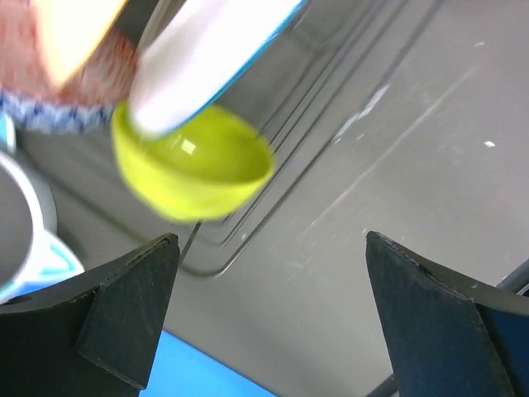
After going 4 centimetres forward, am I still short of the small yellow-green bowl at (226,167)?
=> Yes.
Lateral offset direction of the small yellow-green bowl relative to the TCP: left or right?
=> Left.
